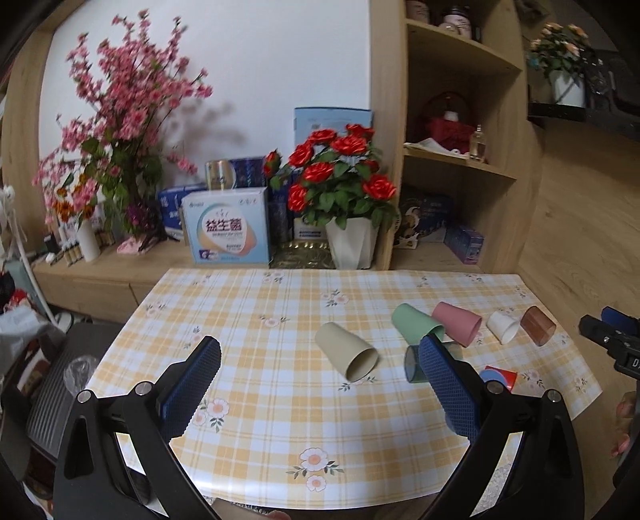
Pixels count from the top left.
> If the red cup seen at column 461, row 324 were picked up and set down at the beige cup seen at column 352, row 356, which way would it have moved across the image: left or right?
Left.
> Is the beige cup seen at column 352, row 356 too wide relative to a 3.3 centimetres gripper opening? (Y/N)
Y.
